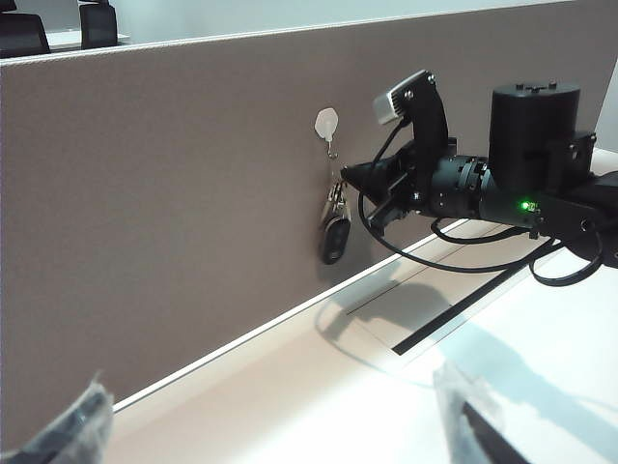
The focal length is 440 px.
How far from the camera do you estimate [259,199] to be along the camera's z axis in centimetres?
44.9

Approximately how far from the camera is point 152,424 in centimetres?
44.5

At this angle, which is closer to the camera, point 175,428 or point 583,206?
point 583,206

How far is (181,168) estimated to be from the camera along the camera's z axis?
38.0 cm

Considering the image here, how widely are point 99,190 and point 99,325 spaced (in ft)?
0.42

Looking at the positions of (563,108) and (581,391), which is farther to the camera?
(581,391)

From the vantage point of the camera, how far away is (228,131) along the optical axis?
0.40 metres

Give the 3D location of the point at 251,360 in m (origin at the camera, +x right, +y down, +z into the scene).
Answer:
(-0.077, 0.149, 0.515)

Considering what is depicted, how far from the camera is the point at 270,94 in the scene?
407 mm

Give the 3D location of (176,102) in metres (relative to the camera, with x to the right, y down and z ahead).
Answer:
(-0.113, -0.105, 0.354)

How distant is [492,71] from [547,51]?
149mm

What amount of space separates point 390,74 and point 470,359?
0.34 m

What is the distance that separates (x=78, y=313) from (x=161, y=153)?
0.505 feet

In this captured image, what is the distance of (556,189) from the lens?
1.081ft

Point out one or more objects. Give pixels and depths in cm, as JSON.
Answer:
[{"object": "brown panel", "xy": [175, 174], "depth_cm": 37.9}, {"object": "hook", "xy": [327, 122], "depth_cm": 46.4}]

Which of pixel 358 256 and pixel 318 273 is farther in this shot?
pixel 358 256

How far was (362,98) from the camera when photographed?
0.48 m

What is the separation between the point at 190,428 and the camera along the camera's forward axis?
1.443 ft
